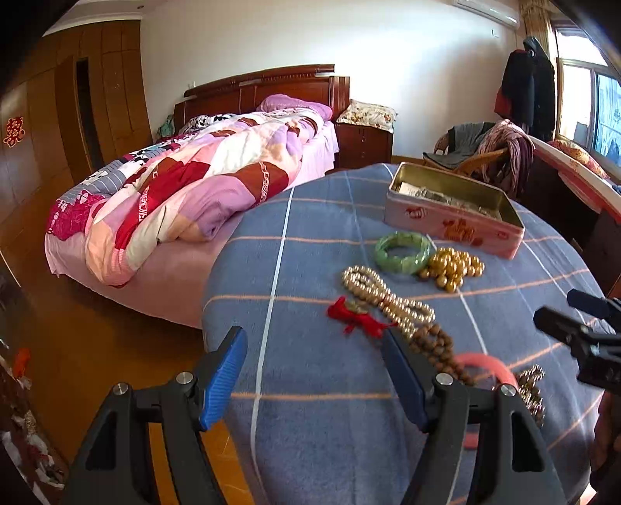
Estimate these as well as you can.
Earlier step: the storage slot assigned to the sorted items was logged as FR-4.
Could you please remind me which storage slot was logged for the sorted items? Slot FR-4
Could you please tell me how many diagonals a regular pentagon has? A regular pentagon has five diagonals.
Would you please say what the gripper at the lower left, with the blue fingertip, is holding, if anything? Nothing, it's empty
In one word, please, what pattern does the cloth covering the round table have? Checked
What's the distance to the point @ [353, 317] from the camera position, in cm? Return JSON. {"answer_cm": 18.6}
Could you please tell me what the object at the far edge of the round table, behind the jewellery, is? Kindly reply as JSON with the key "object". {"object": "open box"}
